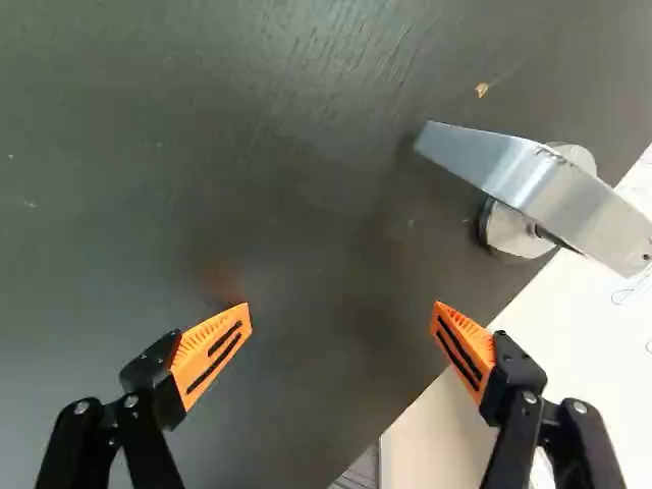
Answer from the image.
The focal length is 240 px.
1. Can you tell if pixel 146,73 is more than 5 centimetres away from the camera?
Yes
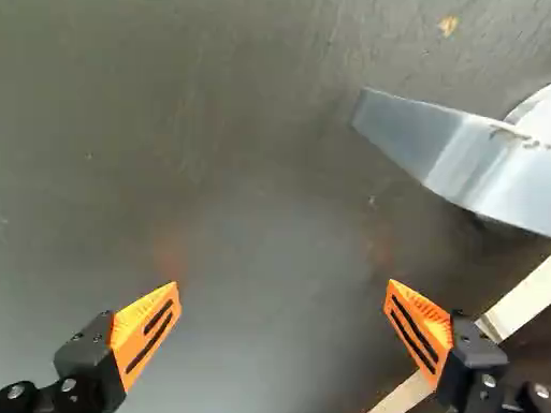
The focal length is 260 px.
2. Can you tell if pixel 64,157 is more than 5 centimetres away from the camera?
Yes
